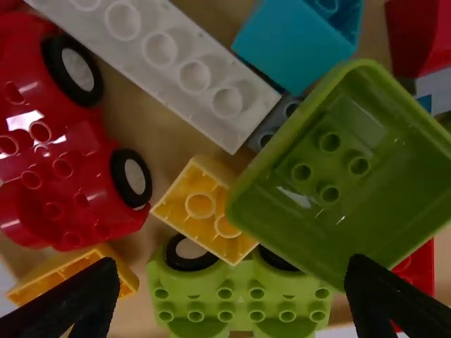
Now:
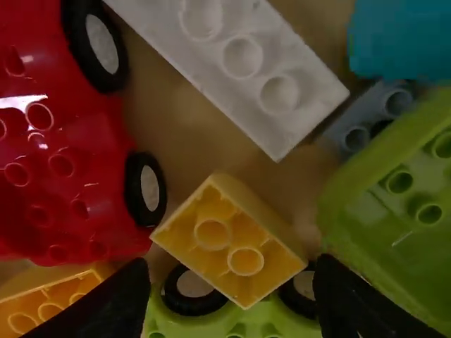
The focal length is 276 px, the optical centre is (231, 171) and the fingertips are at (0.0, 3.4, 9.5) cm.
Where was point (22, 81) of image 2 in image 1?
[22, 107]
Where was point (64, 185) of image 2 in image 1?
[67, 183]
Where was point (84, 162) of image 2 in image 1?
[79, 163]
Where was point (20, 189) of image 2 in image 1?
[35, 191]
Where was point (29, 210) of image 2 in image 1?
[44, 207]
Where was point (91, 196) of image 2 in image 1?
[89, 189]
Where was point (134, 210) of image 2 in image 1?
[124, 196]
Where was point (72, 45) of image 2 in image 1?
[53, 72]
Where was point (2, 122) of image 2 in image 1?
[13, 141]
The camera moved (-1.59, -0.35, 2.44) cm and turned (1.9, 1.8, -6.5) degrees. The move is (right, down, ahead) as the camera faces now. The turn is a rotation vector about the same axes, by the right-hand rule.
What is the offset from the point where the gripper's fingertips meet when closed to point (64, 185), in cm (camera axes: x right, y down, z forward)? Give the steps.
Match in image 1: (67, 183)
Lens distortion: small
With the camera's turn undone = (67, 183) rotated by (-1.9, -1.8, 6.5) degrees = (54, 173)
Shift in y = 173 - 185 = -12 px
Pixels from centre = 173 - 171 = 2 px
Depth = (focal length * move down - pixels from centre * move ahead) / shift = (276 * (-0.35) - 2 * 2.44) / (-12) = (-96.6 - 4.88) / (-12) = -101.48 / (-12) = 8.5 cm
Right of the camera = (x - centre x) * depth / focal length = (64 - 231) * 8.5 / 276 = -5.1 cm
Down from the camera = (y - centre y) * depth / focal length = (185 - 171) * 8.5 / 276 = 0.4 cm
From the fingertips = (right, down, depth) - fingertips = (-5.1, 0.4, 8.5) - (0.0, 3.4, 9.5) = (-5.1, -3.0, -1.0) cm
Between the fingers? no
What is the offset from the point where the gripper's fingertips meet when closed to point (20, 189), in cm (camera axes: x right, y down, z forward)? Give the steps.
Match in image 1: (35, 191)
Lens distortion: small
With the camera's turn undone = (35, 191) rotated by (-1.9, -1.8, 6.5) degrees = (20, 177)
Shift in y = 177 - 189 = -12 px
Pixels from centre = 177 - 171 = 6 px
Depth = (focal length * move down - pixels from centre * move ahead) / shift = (276 * (-0.35) - 6 * 2.44) / (-12) = (-96.6 - 14.64) / (-12) = -111.24 / (-12) = 9.3 cm
Right of the camera = (x - centre x) * depth / focal length = (20 - 231) * 9.3 / 276 = -7.1 cm
Down from the camera = (y - centre y) * depth / focal length = (189 - 171) * 9.3 / 276 = 0.6 cm
From the fingertips = (right, down, depth) - fingertips = (-7.1, 0.6, 9.3) - (0.0, 3.4, 9.5) = (-7.1, -2.8, -0.2) cm
Between the fingers? no
